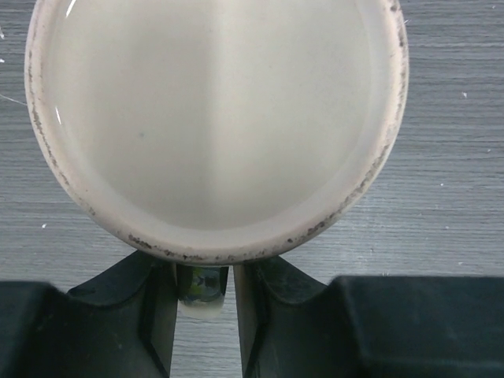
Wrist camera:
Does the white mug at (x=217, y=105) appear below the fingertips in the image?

No.

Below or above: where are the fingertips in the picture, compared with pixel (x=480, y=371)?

In the picture, the fingertips are above pixel (x=480, y=371).

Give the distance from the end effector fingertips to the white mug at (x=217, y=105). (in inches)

That's about 2.8 inches.

